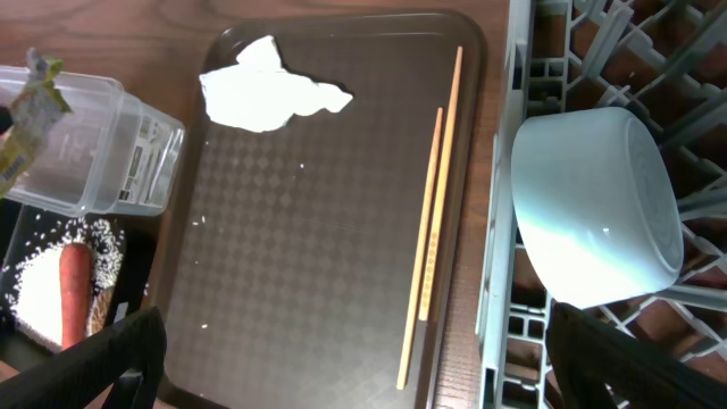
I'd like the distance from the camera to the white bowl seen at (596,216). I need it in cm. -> 17.1 centimetres.
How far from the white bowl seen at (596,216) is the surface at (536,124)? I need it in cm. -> 6.1 centimetres.
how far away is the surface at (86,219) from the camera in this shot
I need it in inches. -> 17.9 inches.
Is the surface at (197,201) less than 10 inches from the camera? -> No.
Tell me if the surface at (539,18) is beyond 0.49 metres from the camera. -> No.
